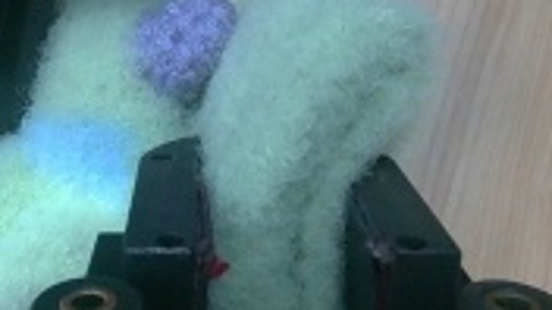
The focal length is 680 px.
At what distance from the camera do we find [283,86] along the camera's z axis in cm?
8.7

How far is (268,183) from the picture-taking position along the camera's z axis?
8.4 centimetres

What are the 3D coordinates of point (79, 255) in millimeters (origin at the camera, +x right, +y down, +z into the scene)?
(-27, 14, 91)

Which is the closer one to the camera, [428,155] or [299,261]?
[299,261]

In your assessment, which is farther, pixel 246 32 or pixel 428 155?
pixel 428 155

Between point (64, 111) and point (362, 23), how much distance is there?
0.147 ft

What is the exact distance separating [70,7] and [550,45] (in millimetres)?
177

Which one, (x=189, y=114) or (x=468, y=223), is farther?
(x=468, y=223)

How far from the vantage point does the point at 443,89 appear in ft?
0.781

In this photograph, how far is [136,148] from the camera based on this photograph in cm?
9.9

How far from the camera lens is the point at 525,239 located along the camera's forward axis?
0.208 metres

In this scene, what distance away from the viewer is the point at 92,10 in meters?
0.104

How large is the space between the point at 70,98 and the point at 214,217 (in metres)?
0.031

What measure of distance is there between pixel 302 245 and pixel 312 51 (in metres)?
0.025

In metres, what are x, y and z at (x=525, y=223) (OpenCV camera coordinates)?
(0.073, 0.021, 0.210)

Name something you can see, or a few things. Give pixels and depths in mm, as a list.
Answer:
- fuzzy pale green sock (4, 176): 95 mm

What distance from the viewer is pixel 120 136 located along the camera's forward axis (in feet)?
0.326

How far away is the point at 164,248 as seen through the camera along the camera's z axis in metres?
0.070
